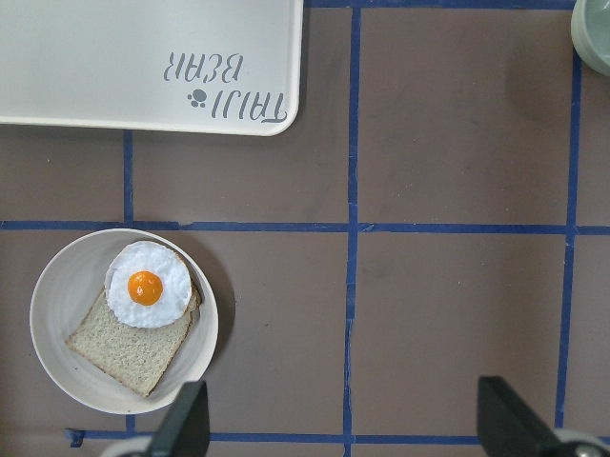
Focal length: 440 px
Input: If the camera panned right, would the fried egg at pixel (147, 285)'s distance from the centre of the view grow?
Output: Yes.
Input: Assuming grippers parked at each side edge of the image and the closer one picks things up, will the left gripper pick up the fried egg at pixel (147, 285)?
Output: Yes.
